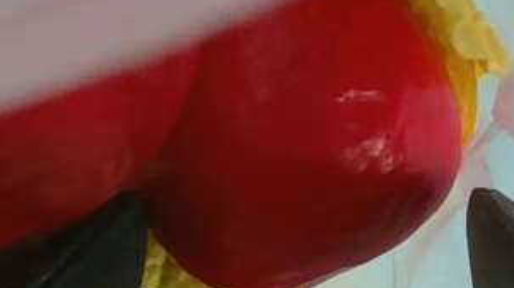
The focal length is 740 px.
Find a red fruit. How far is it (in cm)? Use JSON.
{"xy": [304, 171], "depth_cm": 13.0}
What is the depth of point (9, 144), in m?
0.118
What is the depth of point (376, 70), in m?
0.132
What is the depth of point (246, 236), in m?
0.132
